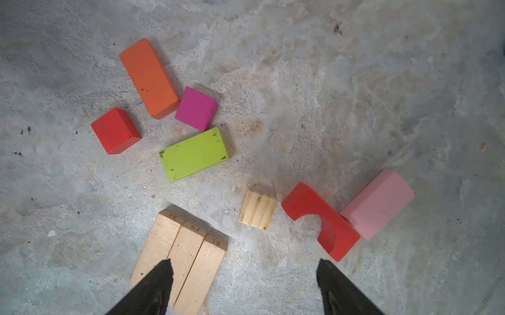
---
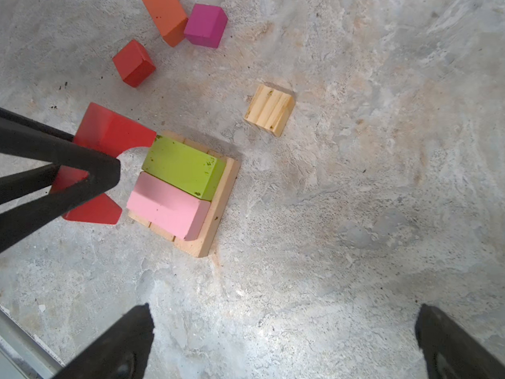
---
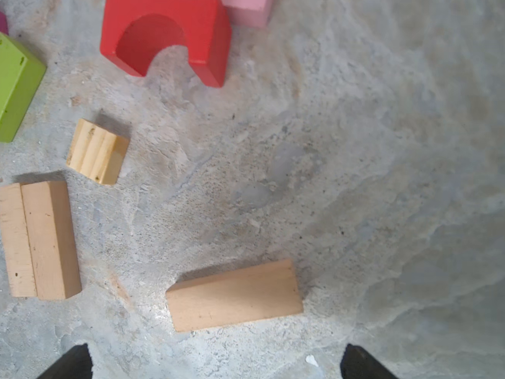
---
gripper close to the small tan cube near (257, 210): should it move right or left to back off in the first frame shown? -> Left
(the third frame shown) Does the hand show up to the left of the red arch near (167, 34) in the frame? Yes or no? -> No
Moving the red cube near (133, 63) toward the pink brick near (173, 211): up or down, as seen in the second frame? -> Down
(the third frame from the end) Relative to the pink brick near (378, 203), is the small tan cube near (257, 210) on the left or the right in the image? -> Left
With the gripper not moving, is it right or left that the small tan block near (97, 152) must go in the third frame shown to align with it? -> Right
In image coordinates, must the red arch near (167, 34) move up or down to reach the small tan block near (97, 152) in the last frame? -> Down
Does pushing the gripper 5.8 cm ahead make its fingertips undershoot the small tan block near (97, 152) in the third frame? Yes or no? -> Yes
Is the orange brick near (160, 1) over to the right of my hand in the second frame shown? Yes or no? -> No
